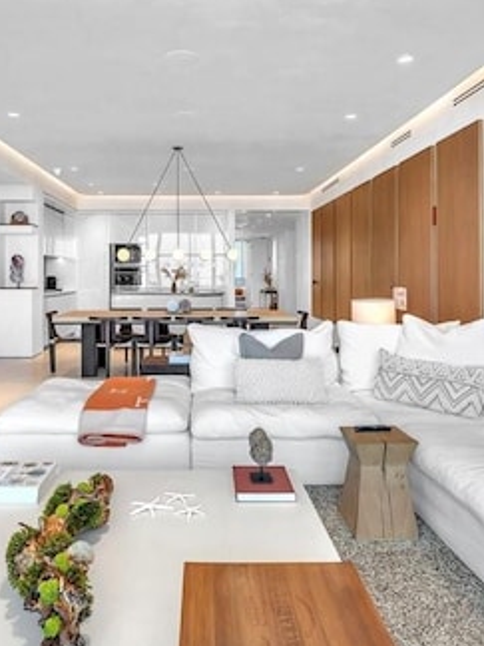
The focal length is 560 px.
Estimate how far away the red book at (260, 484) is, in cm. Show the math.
Edges: (232, 484), (293, 484)
True size ~ 22.0 cm
Size in pixels = 293 - 232 = 61 px
Distance = focal length * true size / size in pixels = 560 * 22.0 / 61 = 202.0 cm
